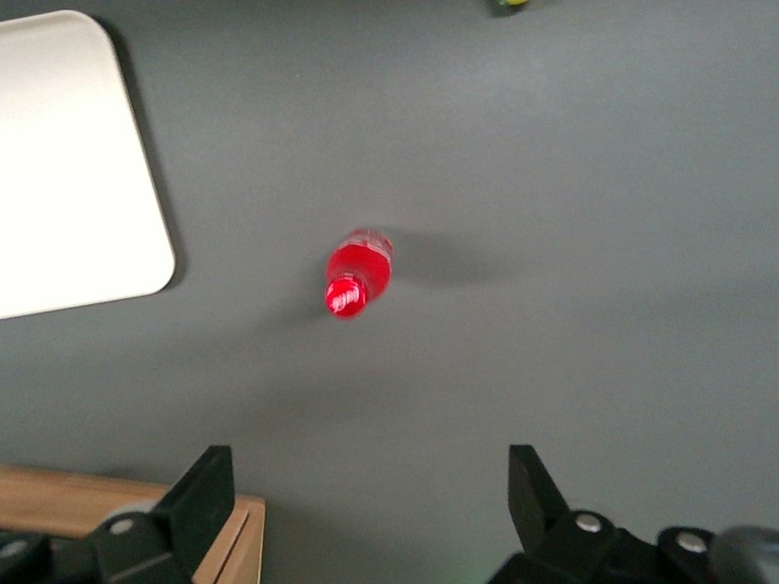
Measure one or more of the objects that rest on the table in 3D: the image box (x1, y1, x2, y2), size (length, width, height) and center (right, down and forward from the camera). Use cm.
- red bottle: [325, 229, 393, 319], [4.4, 4.1, 17.9], [-2.1, -2.7, 38.6] cm

